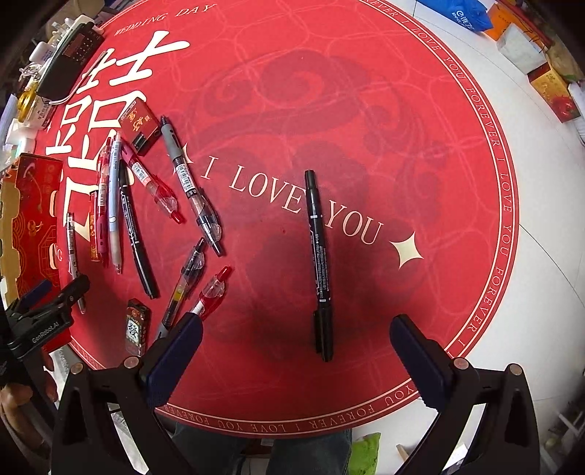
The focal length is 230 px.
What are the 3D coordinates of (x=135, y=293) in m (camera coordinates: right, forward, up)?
(-0.157, 0.179, -0.044)

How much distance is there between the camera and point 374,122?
0.14 meters

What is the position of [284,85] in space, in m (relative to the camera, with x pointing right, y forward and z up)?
(-0.009, 0.148, 0.133)

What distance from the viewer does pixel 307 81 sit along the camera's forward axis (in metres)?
0.14

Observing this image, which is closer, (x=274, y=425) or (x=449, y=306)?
(x=449, y=306)

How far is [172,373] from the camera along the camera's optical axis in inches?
2.93

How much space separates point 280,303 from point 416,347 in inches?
4.13

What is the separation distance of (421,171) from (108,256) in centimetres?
30.3

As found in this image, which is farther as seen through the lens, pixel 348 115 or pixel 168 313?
pixel 168 313

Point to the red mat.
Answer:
(365, 110)

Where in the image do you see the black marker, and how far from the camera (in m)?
(318, 262), 0.151 m

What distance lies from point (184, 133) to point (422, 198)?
0.660ft

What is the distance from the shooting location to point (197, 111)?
0.512 ft

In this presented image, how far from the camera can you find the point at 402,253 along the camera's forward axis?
0.502ft

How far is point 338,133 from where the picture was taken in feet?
0.49

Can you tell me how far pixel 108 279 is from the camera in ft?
0.60

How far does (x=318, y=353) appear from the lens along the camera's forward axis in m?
0.17
